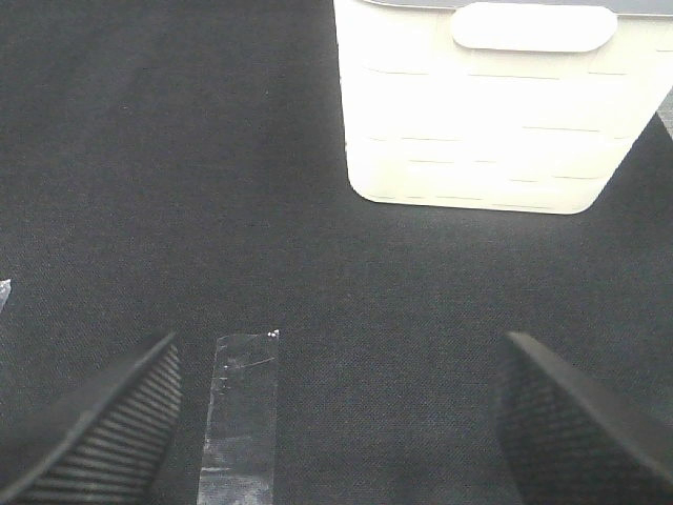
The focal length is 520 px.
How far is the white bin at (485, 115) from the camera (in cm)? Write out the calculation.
Actual size ~ 19.9 cm
Edges: (342, 107), (658, 107)
Size in pixels = 658 - 342 = 316 px
Distance = focal length * actual size / size in pixels = 520 * 19.9 / 316 = 32.7 cm
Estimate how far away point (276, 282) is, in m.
0.392
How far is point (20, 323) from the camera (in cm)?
37.0
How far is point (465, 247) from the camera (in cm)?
41.2
